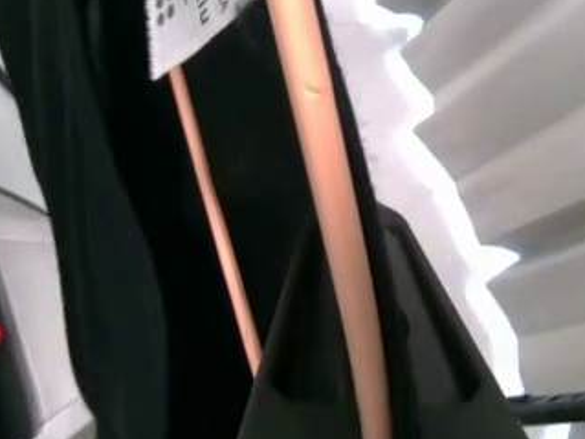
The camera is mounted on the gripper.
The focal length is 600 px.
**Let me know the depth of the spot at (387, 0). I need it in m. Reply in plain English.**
Close to 1.38m.

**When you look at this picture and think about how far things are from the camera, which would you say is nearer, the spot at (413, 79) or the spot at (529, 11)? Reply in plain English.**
The spot at (529, 11) is in front.

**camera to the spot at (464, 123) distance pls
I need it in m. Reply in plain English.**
Close to 1.24m.

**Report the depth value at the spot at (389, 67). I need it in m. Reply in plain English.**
Depth: 1.39m.

